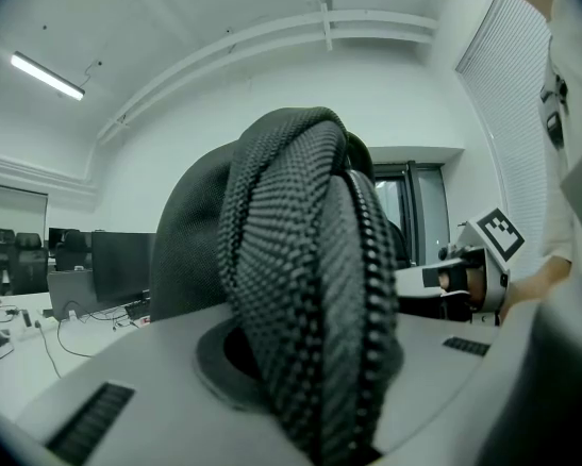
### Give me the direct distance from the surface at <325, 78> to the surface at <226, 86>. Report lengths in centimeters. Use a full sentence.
A straight line from the surface at <325, 78> to the surface at <226, 86> would be 104cm long.

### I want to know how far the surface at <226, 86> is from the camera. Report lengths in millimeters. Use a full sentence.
From the lens, the surface at <226, 86> is about 1230mm away.

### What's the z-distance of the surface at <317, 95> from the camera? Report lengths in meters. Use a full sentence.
The z-distance from the camera to the surface at <317, 95> is 1.02m.

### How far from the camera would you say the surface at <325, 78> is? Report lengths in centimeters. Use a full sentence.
The surface at <325, 78> is at a depth of 101cm.

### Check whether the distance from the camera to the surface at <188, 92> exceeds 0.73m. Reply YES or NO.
YES

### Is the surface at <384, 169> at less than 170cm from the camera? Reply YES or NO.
YES

